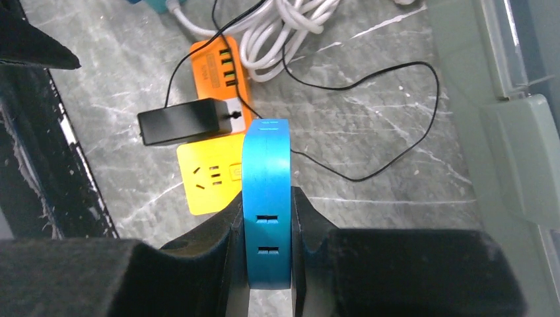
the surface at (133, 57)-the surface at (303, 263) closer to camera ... the surface at (303, 263)
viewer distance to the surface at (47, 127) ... 32.9 cm
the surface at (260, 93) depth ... 31.6 cm
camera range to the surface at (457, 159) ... 31.1 cm
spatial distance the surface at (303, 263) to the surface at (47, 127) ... 38.5 cm
